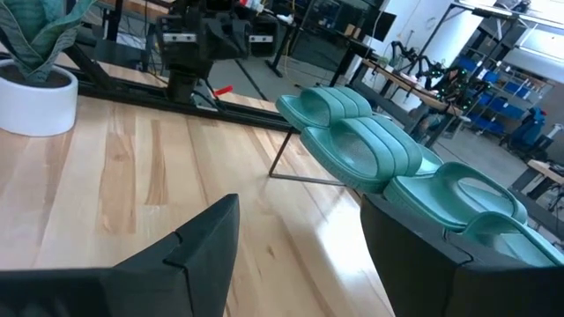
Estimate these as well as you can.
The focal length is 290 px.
The distance from the spot at column 22, row 87 to the white pot at column 37, row 110 is 33 mm.
From the viewpoint of this photo, the spot at column 362, row 25 is 4105 mm away.
The direct distance between the spot at column 362, row 25 and the spot at column 397, row 181 works out to 4367 mm.
The depth of the spot at column 409, row 289 is 76 mm.
The white pot at column 37, row 110 sits 387 mm from the camera.
The estimated depth of the spot at column 22, row 87 from the camera is 366 mm.
